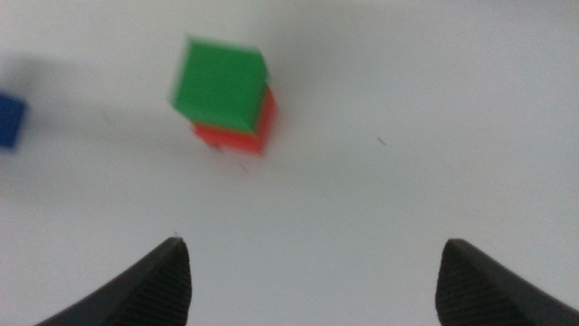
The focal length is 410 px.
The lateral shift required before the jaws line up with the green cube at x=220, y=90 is 5.0 centimeters left.
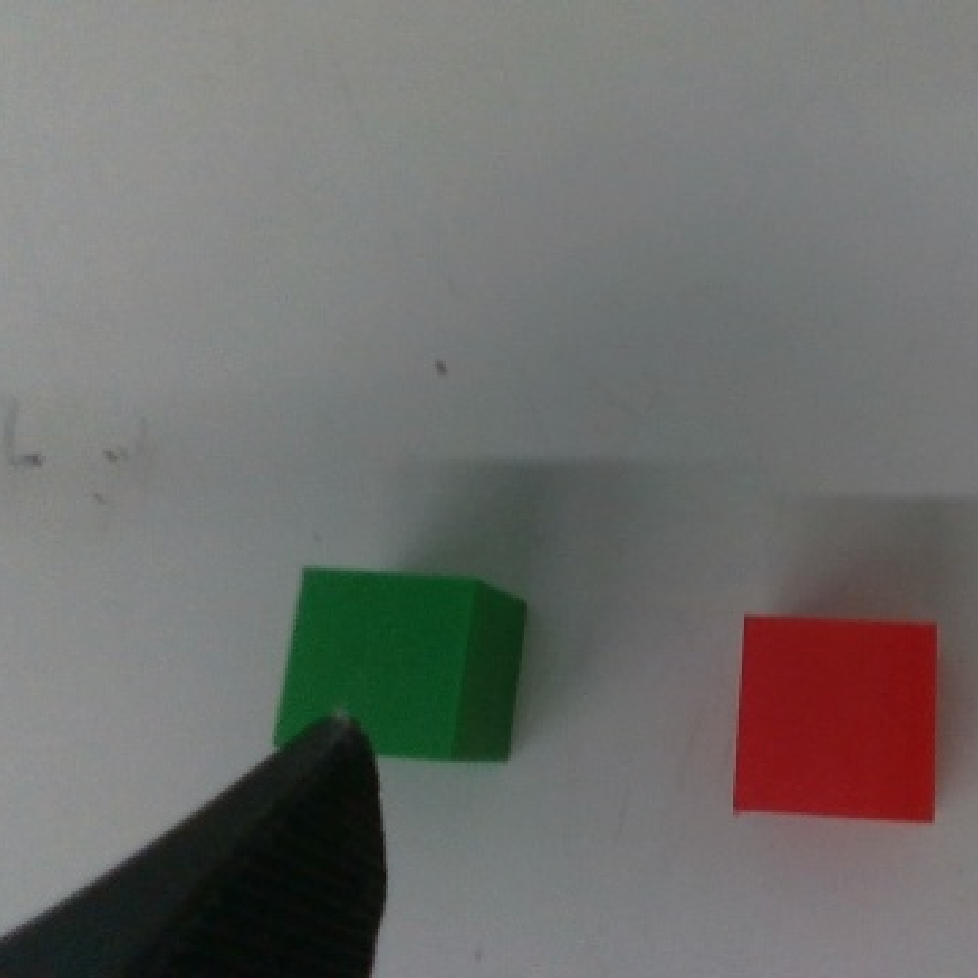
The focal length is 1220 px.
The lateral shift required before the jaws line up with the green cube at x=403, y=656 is 7.7 centimeters left.
